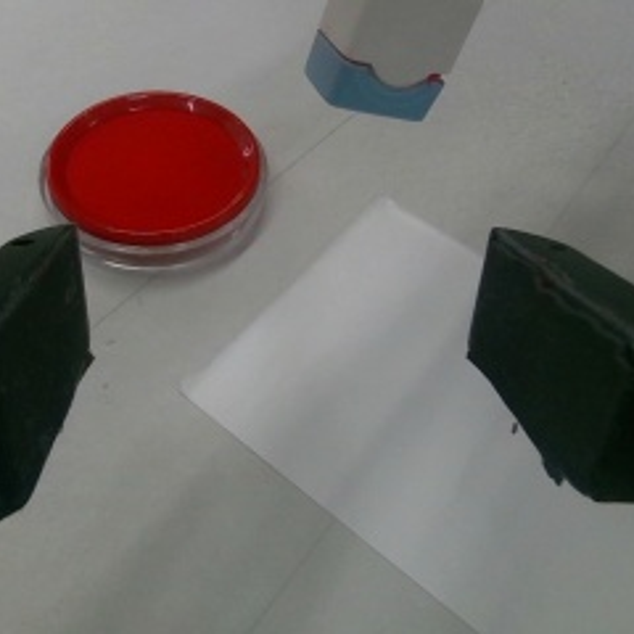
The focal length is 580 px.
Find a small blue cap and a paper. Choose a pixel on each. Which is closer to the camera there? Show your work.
Small blue cap: at (350, 85), depth ≈ 11.3 cm
Paper: at (347, 389), depth ≈ 17.3 cm
Comparison: 11.3 < 17.3
Closer: small blue cap
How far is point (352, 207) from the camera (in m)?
0.21
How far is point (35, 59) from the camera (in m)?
0.26
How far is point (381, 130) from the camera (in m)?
0.24
